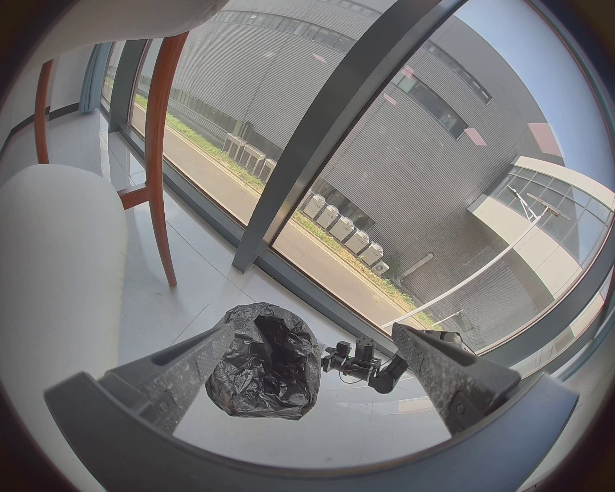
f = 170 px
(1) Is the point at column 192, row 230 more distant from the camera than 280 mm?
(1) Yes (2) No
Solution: (1)
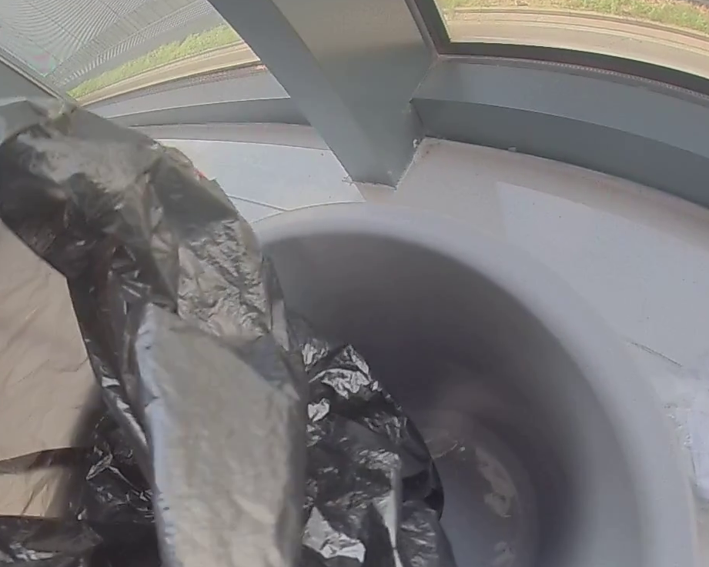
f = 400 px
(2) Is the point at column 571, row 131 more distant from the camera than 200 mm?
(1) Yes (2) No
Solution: (1)
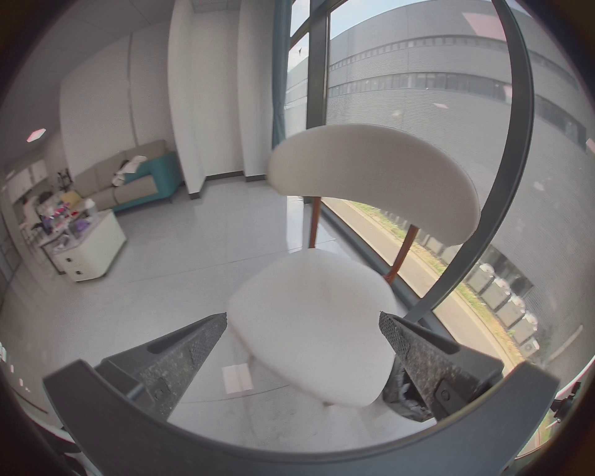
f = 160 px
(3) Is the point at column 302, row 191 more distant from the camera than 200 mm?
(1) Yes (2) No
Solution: (1)
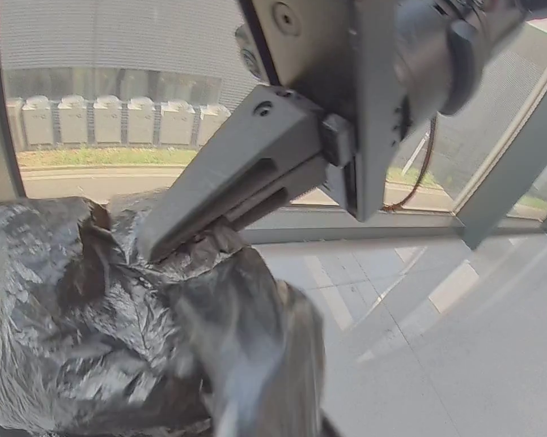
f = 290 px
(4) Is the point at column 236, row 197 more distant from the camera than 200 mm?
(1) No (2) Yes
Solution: (1)
